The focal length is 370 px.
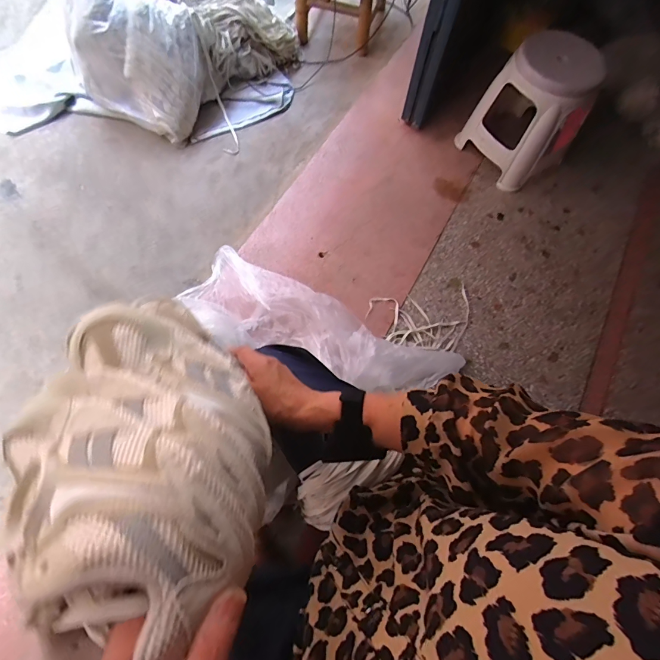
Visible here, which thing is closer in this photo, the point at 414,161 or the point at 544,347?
the point at 544,347

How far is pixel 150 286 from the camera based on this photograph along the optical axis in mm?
1022

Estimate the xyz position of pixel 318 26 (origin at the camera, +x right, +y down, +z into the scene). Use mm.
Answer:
(-46, -1254, 1510)

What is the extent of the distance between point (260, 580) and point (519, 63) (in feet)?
4.427

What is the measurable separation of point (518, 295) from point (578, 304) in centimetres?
19.0

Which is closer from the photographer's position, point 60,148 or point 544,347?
point 544,347

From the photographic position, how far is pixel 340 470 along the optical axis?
0.449m

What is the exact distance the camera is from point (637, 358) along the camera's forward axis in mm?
1056

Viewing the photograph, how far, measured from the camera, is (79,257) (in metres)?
1.062

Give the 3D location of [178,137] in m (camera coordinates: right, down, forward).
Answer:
(-0.511, -0.649, 1.232)

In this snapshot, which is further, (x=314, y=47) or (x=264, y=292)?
(x=314, y=47)

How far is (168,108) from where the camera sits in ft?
3.861

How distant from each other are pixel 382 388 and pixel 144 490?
2.410 feet

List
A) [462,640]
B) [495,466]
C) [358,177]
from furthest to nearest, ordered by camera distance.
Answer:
[358,177], [495,466], [462,640]

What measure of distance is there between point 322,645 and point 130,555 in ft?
0.699

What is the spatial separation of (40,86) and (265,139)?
2.683ft

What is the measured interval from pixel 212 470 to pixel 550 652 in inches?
7.68

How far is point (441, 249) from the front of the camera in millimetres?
1133

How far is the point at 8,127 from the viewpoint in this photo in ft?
4.145

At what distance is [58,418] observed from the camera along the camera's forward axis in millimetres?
274

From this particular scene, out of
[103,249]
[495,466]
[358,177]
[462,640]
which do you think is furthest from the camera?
[358,177]

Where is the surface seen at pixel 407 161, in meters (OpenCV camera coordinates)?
(0.270, -0.591, 1.280)

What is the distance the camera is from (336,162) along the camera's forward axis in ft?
4.108
